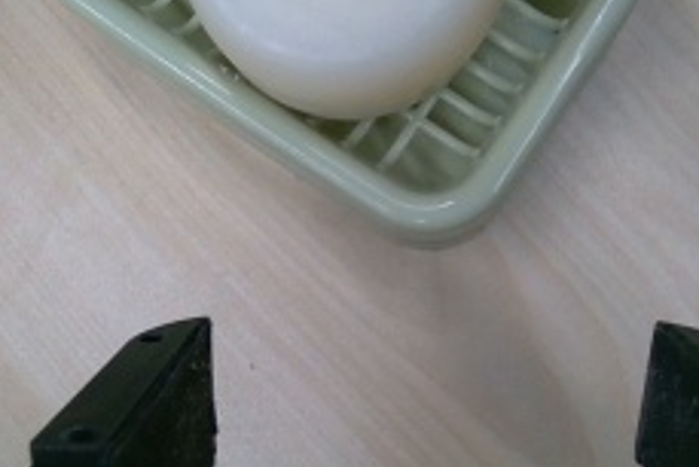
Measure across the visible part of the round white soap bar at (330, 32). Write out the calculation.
Physical span ~ 5.4 cm
Opposite edges: (206, 32), (486, 32)
Span in pixels = 486 - 206 = 280 px
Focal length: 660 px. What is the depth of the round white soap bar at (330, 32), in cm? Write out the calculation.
Distance = focal length * physical span / span in pixels = 660 * 5.4 / 280 = 12.7 cm
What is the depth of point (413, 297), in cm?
17.3
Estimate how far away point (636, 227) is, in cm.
16.7
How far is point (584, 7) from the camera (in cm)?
13.7
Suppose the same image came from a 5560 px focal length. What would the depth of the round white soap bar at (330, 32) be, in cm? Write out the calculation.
Distance = focal length * physical span / span in pixels = 5560 * 5.4 / 280 = 107.2 cm
